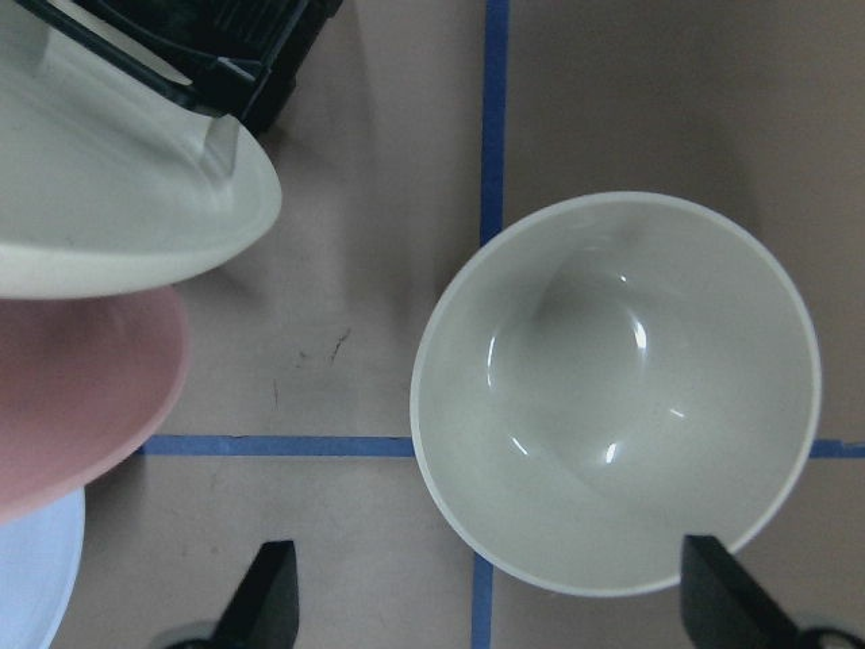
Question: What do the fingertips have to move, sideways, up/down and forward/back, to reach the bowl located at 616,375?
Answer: 7.3 centimeters right, then 1.9 centimeters up, then 14.2 centimeters forward

